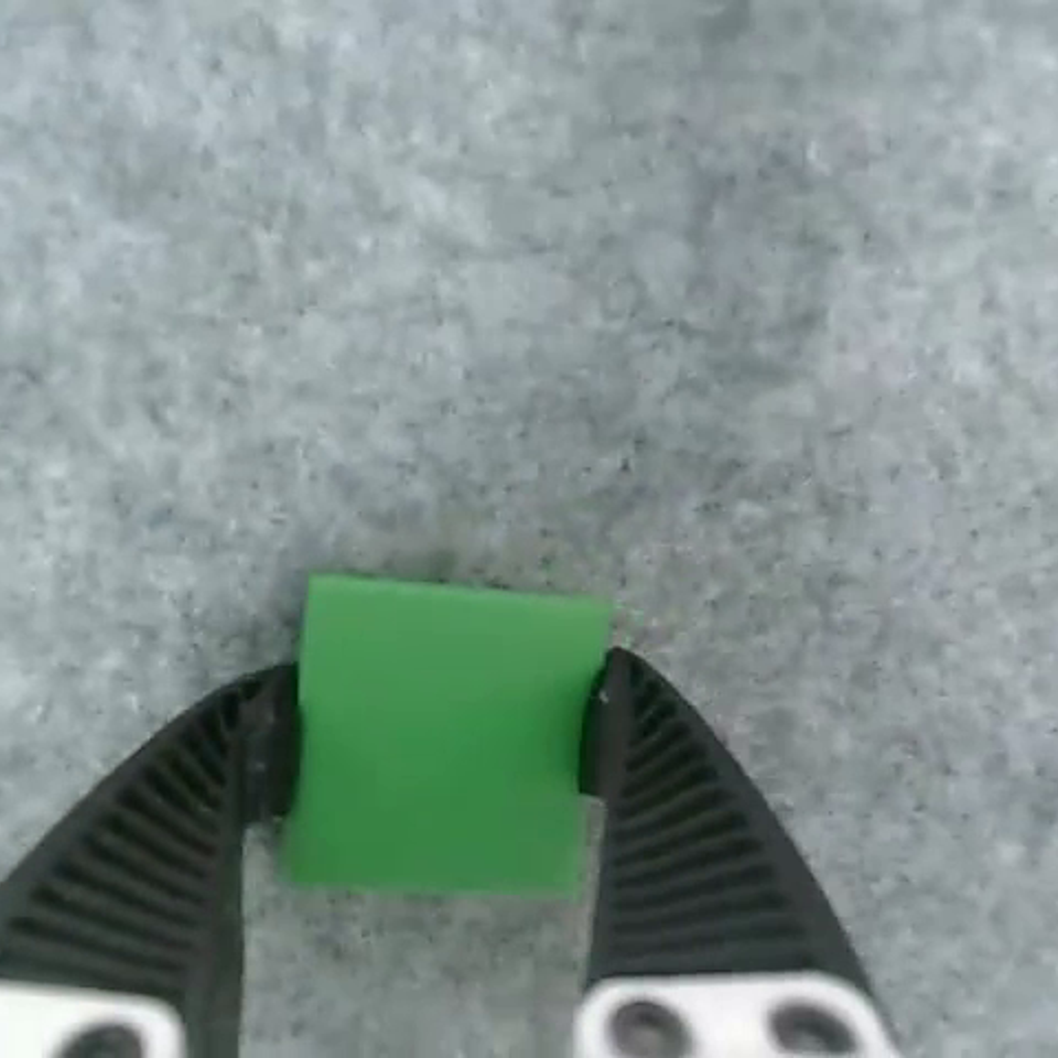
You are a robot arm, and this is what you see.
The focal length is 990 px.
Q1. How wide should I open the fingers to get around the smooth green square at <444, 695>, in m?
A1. Roughly 0.032 m.

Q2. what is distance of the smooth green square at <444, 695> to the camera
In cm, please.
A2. Estimated at 11.5 cm.

